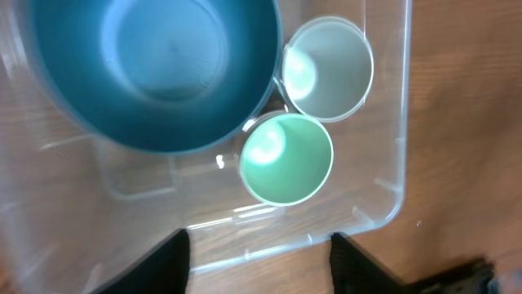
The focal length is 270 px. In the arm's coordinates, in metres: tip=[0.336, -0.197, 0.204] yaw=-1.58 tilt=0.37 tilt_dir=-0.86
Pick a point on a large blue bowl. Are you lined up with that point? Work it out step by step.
Large blue bowl: at (155, 69)
Going straight down, the gripper lands at: (206, 137)
Error right in the picture ~ -0.049 m
Error up in the picture ~ 0.072 m
Picture right, in the arm's axes = (cos(yaw), sin(yaw)) = (cos(-1.58), sin(-1.58)) = (-0.009, -1.000)
Picture up, in the arm's axes = (-sin(yaw), cos(yaw)) = (1.000, -0.009)
Move = error right * picture right + error up * picture up = -0.049 * (-0.009, -1.000) + 0.072 * (1.000, -0.009) = (0.072, 0.048) m
New position = tip + move = (0.336, -0.197) + (0.072, 0.048) = (0.408, -0.149) m
Distance to move = sqrt(0.072**2 + 0.048**2) = 0.087 m
Lined up (within 0.02 m)? 0.087 >= 0.02, so no
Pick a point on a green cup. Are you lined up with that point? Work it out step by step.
Green cup: at (286, 159)
Going straight down, the gripper lands at: (206, 137)
Error right in the picture ~ 0.086 m
Error up in the picture ~ -0.024 m
Picture right, in the arm's axes = (cos(yaw), sin(yaw)) = (cos(-1.58), sin(-1.58)) = (-0.009, -1.000)
Picture up, in the arm's axes = (-sin(yaw), cos(yaw)) = (1.000, -0.009)
Move = error right * picture right + error up * picture up = 0.086 * (-0.009, -1.000) + (-0.024) * (1.000, -0.009) = (-0.025, -0.086) m
New position = tip + move = (0.336, -0.197) + (-0.025, -0.086) = (0.311, -0.283) m
Distance to move = sqrt((-0.025)**2 + (-0.086)**2) = 0.090 m
Lined up (within 0.02 m)? 0.090 >= 0.02, so no
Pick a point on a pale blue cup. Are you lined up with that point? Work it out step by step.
Pale blue cup: at (326, 69)
Going straight down, the gripper lands at: (206, 137)
Error right in the picture ~ 0.117 m
Error up in the picture ~ 0.075 m
Picture right, in the arm's axes = (cos(yaw), sin(yaw)) = (cos(-1.58), sin(-1.58)) = (-0.009, -1.000)
Picture up, in the arm's axes = (-sin(yaw), cos(yaw)) = (1.000, -0.009)
Move = error right * picture right + error up * picture up = 0.117 * (-0.009, -1.000) + 0.075 * (1.000, -0.009) = (0.074, -0.118) m
New position = tip + move = (0.336, -0.197) + (0.074, -0.118) = (0.410, -0.315) m
Distance to move = sqrt(0.074**2 + (-0.118)**2) = 0.139 m
Lined up (within 0.02 m)? 0.139 >= 0.02, so no
